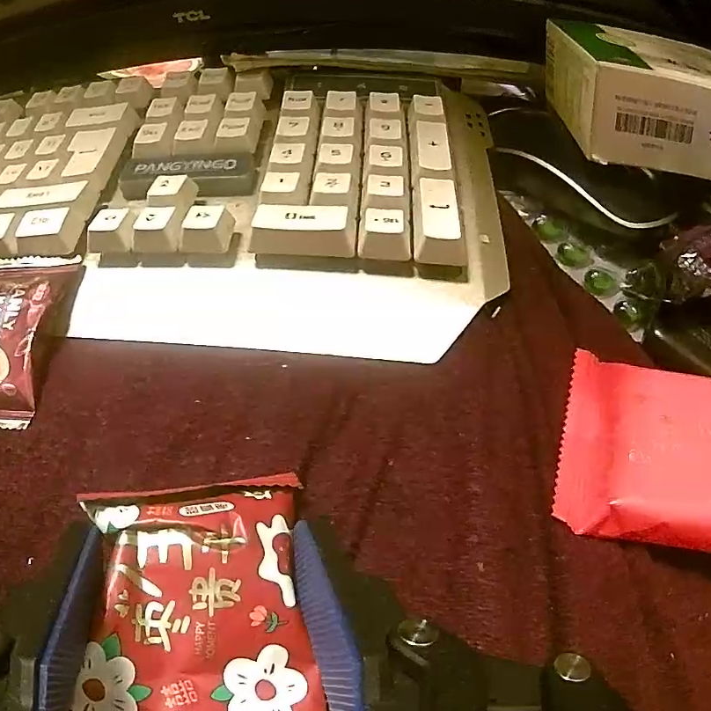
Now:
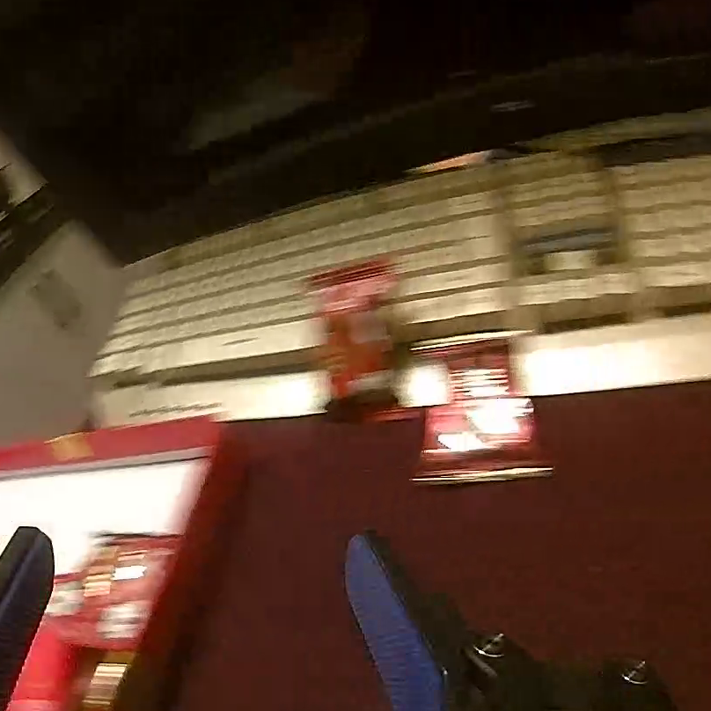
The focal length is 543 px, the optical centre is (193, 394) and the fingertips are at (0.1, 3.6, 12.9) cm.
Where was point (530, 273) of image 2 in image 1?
[124, 196]
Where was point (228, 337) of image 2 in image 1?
out of view
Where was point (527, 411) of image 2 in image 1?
[22, 352]
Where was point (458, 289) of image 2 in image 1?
[28, 207]
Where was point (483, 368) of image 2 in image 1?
[1, 297]
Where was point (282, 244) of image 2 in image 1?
out of view
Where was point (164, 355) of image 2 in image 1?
out of view
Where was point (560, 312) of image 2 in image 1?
[143, 245]
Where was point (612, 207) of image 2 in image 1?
[256, 132]
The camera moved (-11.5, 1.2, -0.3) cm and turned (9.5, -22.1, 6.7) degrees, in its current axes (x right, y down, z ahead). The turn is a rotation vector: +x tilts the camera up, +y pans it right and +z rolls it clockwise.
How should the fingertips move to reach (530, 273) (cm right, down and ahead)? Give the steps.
Match in image 1: (124, 196)
Lens distortion: too large to triangulate
Estimated depth ≈ 21.5 cm
Right of the camera ≈ 15.8 cm
Down from the camera ≈ -5.7 cm
From the fingertips = (right, down, depth) - fingertips = (15.8, -5.7, 21.5) - (0.1, 3.6, 12.9) = (15.7, -9.3, 8.6) cm
Between the fingers? no
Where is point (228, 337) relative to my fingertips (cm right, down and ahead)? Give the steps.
Match in image 1: out of view, so can't triangulate
Estimated depth ≈ 32.0 cm
Right of the camera = (x - centre x) × depth / focal length = (228 - 193) × 32.0 / 543 = 2.1 cm
Down from the camera = (y - centre y) × depth / focal length = (337 - 394) × 32.0 / 543 = -3.4 cm
From the fingertips = (right, down, depth) - fingertips = (2.1, -3.4, 32.0) - (0.1, 3.6, 12.9) = (2.0, -7.0, 19.1) cm
Between the fingers? no
